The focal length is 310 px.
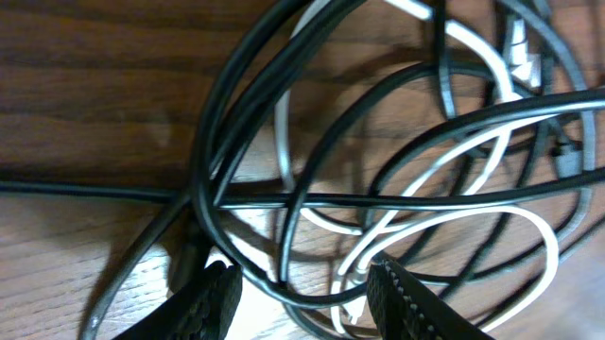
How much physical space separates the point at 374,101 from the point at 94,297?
0.344 feet

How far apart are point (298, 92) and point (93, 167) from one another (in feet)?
0.189

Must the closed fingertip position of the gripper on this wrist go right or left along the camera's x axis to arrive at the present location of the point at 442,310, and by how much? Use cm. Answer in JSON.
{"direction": "right", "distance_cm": 3.1}

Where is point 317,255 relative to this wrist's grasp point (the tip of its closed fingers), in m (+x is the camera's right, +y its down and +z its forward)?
(0.006, 0.000, 0.026)

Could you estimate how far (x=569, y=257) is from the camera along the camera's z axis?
0.224m

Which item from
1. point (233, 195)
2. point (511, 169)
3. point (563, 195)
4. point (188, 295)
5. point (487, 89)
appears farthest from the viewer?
point (563, 195)

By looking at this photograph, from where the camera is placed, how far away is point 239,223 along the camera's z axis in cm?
10.0

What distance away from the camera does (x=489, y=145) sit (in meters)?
0.122

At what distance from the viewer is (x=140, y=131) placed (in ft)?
0.256

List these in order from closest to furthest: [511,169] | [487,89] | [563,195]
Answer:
[487,89] → [511,169] → [563,195]

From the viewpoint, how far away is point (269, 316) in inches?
4.98

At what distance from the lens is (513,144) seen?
0.136m

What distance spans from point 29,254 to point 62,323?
0.089 feet

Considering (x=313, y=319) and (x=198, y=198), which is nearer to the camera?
(x=198, y=198)

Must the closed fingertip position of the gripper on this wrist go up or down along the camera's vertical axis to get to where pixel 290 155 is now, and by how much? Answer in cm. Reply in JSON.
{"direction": "up", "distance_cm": 3.8}

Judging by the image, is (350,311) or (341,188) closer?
(341,188)

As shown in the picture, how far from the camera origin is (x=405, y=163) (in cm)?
10.8

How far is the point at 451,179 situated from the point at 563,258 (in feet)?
0.532

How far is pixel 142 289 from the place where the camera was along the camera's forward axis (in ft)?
0.319

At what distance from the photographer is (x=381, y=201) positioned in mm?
106

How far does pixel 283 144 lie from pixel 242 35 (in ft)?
0.102

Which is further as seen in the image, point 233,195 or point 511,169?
point 511,169

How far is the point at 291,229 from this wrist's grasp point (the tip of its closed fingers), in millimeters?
16

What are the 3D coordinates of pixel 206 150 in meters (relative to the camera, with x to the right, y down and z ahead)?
(-0.025, -0.005, 0.080)

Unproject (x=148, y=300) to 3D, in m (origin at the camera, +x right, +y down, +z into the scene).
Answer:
(-0.051, 0.043, 0.100)

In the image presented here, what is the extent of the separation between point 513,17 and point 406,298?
101 millimetres

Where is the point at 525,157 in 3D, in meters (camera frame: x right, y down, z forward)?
(0.104, -0.006, 0.143)
